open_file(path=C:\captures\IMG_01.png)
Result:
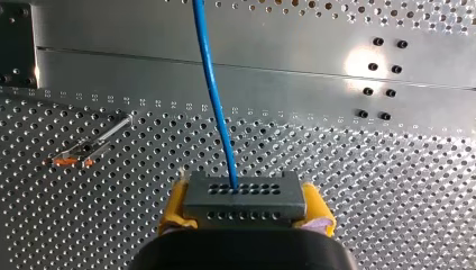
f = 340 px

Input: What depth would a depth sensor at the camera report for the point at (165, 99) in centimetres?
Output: roughly 43.6 centimetres
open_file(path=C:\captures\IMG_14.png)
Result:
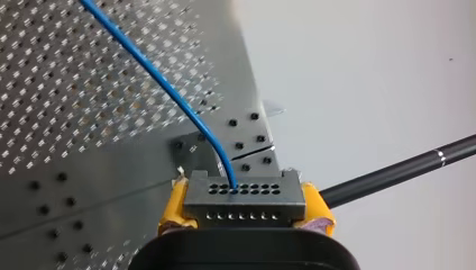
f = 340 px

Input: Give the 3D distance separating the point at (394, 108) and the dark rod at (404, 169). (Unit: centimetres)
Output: roughly 9.3 centimetres
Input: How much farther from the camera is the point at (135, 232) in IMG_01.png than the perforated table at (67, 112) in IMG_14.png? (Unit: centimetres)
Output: 9.9 centimetres
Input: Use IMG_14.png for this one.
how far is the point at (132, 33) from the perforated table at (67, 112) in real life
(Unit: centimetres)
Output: roughly 11.9 centimetres
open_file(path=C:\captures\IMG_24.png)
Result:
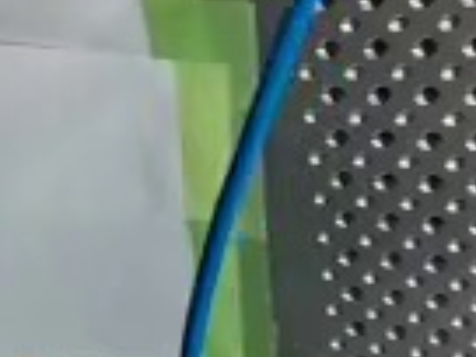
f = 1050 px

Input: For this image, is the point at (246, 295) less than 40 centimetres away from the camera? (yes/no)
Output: no
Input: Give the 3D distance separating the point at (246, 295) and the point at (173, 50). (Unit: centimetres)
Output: roughly 12.8 centimetres
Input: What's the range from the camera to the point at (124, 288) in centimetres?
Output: roughly 55.6 centimetres
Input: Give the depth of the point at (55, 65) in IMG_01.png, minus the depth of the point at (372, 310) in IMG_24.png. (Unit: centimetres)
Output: -7.6 centimetres
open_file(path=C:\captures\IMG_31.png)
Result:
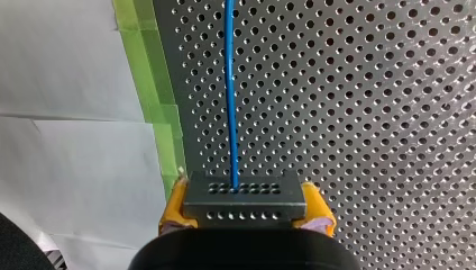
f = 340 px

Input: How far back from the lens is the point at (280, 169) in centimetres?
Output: roughly 44.8 centimetres
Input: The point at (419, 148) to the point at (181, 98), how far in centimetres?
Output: roughly 29.3 centimetres
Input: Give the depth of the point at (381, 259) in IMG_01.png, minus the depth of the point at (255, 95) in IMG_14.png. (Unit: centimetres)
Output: 8.0 centimetres
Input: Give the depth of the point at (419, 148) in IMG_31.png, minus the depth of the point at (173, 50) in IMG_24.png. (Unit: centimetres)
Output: -7.9 centimetres
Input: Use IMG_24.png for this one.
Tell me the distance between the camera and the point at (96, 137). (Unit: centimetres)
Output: roughly 51.5 centimetres
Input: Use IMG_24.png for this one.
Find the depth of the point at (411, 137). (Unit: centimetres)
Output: roughly 45.1 centimetres
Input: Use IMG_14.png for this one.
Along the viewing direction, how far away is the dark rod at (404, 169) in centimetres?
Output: roughly 51.1 centimetres
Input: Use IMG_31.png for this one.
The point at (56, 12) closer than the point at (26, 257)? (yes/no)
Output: yes
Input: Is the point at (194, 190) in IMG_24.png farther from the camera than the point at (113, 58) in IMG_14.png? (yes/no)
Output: yes
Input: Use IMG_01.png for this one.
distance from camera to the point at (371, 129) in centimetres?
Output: roughly 45.0 centimetres
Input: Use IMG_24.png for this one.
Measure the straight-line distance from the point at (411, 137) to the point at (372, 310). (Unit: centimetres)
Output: roughly 9.2 centimetres
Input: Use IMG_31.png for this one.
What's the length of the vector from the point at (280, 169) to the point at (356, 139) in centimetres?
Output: roughly 10.4 centimetres
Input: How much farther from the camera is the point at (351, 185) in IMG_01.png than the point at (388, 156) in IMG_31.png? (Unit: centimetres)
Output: 6.8 centimetres
